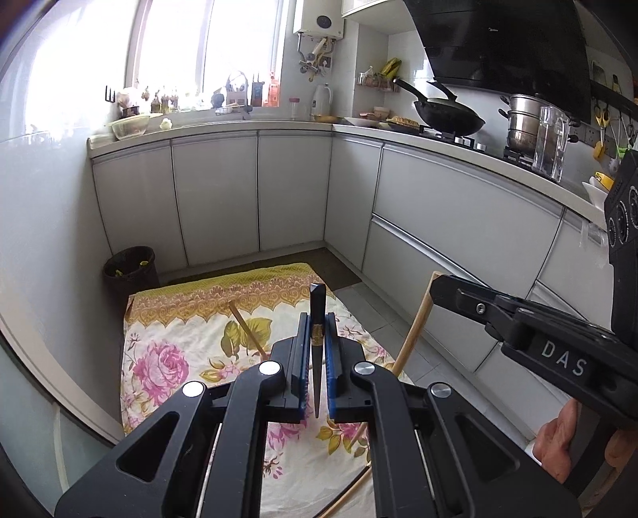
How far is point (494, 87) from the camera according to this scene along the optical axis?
2.367ft

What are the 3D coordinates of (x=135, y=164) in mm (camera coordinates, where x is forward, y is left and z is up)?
(780, 790, 414)

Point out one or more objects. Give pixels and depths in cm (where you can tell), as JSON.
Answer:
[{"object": "dark chopstick", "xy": [318, 307], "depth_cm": 11.0}, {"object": "wok", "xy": [449, 114], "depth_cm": 75.4}, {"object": "black waste bin", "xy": [130, 269]}]

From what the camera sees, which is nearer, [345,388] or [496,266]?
[345,388]

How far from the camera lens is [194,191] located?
99.2 centimetres

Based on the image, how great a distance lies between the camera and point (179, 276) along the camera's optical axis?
3.766 feet

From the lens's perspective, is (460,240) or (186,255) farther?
(186,255)

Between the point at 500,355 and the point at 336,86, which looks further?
the point at 336,86

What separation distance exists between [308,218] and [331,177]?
26.3cm

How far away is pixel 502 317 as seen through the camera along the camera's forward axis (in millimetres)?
79

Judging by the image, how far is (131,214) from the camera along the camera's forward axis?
87.0cm

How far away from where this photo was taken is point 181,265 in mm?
1127

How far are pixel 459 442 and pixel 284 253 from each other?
1.424 metres

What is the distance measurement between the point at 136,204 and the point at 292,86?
1.275 meters

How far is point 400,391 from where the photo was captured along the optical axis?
68 millimetres

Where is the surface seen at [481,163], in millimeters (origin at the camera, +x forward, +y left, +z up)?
(549, -462, 276)

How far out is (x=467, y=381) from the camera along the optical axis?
775 mm

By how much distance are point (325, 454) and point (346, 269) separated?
1126 millimetres
